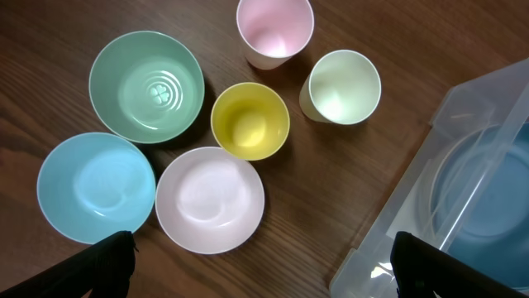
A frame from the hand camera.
Align with the pink cup at pixel (x=274, y=21): left or right? right
How much further along its pointing direction must the tool tip go to reach the level of the blue bowl at pixel (x=96, y=183)? 8.0 inches
Along the line the hand is pointing, how far ahead of the fingertips does the pink cup at pixel (x=274, y=21) lie? 11.4 inches
I'd like to know the vertical offset, gripper frame, from my fingers' line to the pink cup at pixel (x=274, y=21). up by 2.7 inches
Measure the sideways offset of the blue bowl at pixel (x=96, y=183) from the jaws. left by 8.1 inches
